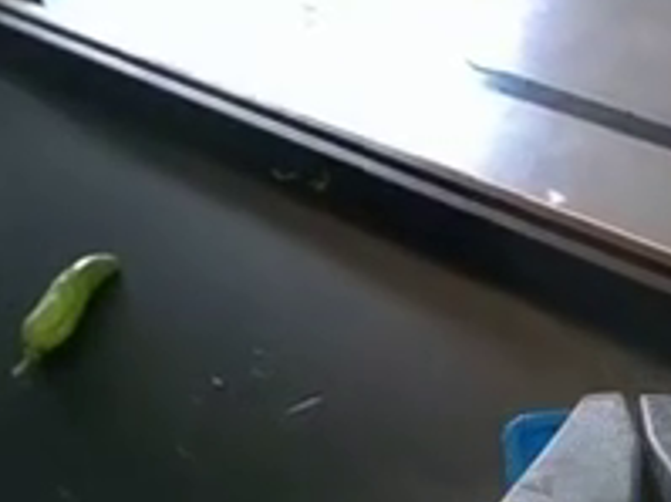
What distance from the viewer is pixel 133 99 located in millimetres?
543

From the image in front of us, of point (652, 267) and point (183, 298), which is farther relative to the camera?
point (183, 298)

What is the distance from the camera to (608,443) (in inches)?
3.50

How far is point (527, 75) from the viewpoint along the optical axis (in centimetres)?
235.0

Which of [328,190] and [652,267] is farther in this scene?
[328,190]

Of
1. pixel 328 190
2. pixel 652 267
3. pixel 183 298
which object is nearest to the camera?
pixel 652 267

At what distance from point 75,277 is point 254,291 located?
64 mm

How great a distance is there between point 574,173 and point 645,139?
176mm

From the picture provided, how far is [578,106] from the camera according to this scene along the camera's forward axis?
2211 millimetres

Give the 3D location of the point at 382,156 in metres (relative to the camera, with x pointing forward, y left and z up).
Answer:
(0.459, -0.021, 0.039)

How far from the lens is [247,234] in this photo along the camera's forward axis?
455mm

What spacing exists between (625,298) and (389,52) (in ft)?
7.203

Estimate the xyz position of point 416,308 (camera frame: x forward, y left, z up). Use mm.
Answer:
(403, -31, -21)

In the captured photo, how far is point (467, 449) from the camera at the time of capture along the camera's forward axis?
1.127 feet

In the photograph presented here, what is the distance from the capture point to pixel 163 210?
0.476m

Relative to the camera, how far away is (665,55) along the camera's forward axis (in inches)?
92.33

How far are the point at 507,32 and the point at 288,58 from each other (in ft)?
1.656

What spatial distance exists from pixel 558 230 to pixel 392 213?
7.2 cm

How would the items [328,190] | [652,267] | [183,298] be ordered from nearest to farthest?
[652,267] → [183,298] → [328,190]

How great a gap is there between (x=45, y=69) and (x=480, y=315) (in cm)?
29.8

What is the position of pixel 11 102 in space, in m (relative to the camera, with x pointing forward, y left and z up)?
(0.572, 0.153, 0.072)

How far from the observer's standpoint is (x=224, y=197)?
1.576 feet
